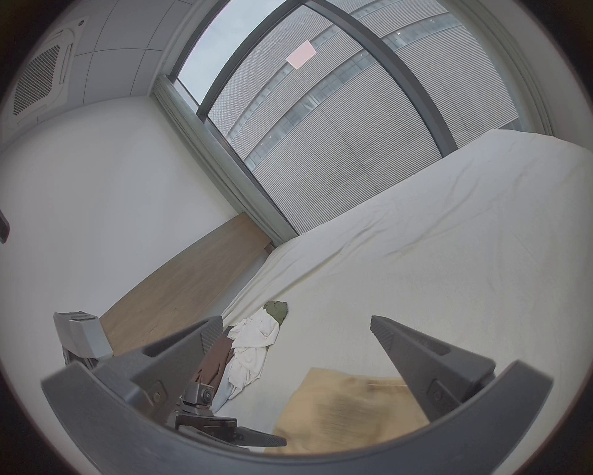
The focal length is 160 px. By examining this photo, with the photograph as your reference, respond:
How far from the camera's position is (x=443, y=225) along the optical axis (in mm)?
344

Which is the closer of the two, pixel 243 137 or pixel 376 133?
pixel 376 133

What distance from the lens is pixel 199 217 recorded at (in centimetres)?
118.5

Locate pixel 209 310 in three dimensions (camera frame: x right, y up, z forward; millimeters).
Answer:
(-560, -468, 914)

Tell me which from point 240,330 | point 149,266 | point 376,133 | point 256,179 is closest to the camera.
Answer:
point 240,330

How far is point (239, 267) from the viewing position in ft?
3.892

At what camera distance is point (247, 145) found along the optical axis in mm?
1293

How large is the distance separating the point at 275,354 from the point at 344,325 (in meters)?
0.213

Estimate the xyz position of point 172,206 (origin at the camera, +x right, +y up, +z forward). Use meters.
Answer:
(-0.957, 0.246, 1.041)

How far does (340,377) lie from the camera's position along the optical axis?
0.230m

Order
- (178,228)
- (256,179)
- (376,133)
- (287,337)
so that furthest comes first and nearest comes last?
1. (256,179)
2. (178,228)
3. (376,133)
4. (287,337)

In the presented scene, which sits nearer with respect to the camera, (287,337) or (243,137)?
(287,337)

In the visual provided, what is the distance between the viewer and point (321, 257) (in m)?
0.714

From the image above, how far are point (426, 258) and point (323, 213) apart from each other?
1.037m

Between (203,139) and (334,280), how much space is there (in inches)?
60.43

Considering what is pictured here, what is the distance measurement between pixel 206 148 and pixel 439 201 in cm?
164.9

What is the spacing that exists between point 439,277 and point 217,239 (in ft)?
4.200

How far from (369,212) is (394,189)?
0.834ft

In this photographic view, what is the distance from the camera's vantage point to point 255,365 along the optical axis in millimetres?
365

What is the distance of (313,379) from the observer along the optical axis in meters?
0.257

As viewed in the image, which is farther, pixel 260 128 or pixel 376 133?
pixel 260 128

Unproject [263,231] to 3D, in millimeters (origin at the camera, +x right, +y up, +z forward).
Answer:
(-309, 67, 1509)

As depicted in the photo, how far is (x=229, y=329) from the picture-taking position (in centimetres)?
61.5
